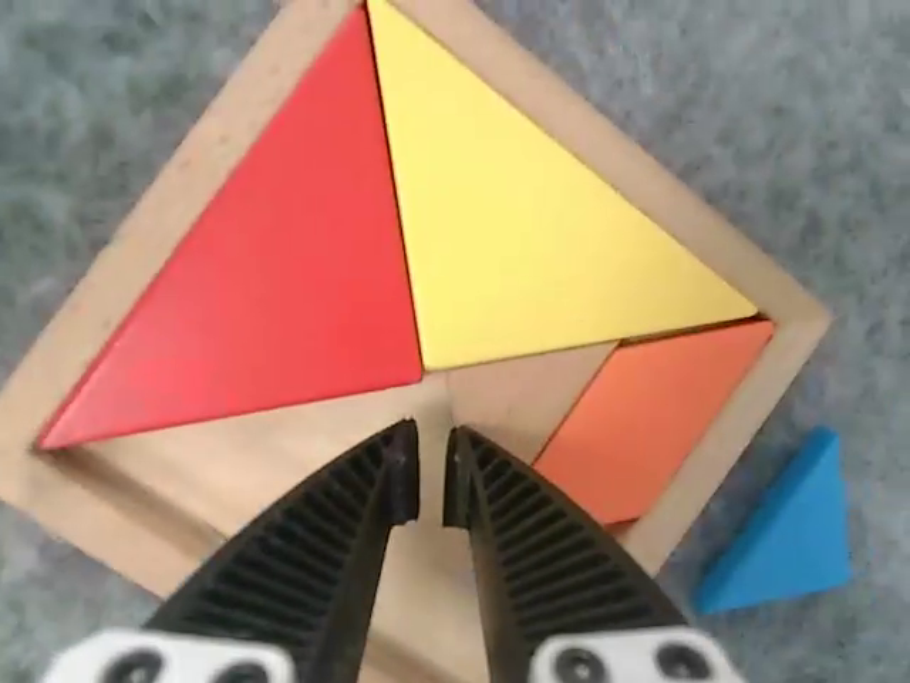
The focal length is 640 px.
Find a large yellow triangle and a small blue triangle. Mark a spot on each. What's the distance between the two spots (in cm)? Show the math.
Large yellow triangle: pixel (526, 242), depth ~ 12.2 cm
Small blue triangle: pixel (789, 534), depth ~ 13.9 cm
Difference across the image ~ 8.4 cm
Depth difference = 13.9 - 12.2 = 1.7 cm
Distance = sqrt(difference across the image**2 + depth difference**2) = sqrt(8.4**2 + 1.7**2) = 8.6 cm
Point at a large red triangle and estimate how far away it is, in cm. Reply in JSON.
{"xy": [272, 272], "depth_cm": 11.7}
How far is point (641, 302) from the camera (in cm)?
12.6
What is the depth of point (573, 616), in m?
0.082
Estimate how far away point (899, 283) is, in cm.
14.7
